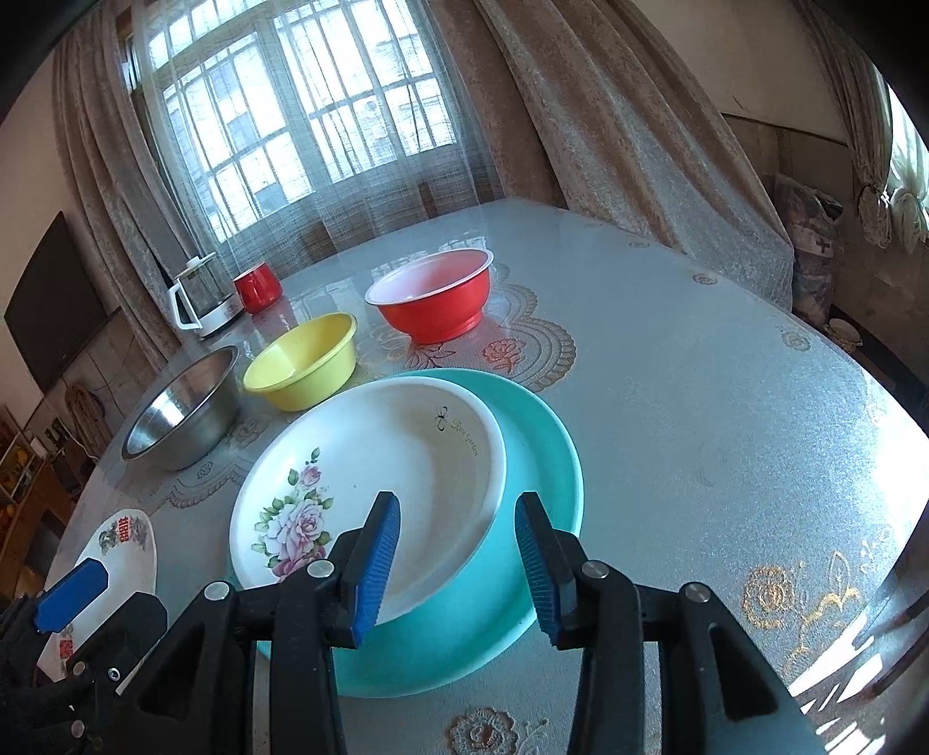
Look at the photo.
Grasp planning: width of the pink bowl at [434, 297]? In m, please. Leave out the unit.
0.090
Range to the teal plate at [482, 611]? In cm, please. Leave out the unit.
12.5
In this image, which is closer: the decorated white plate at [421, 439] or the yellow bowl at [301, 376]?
decorated white plate
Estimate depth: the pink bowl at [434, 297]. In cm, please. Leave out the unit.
25.7
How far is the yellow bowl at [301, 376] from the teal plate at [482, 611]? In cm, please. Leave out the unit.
20.5
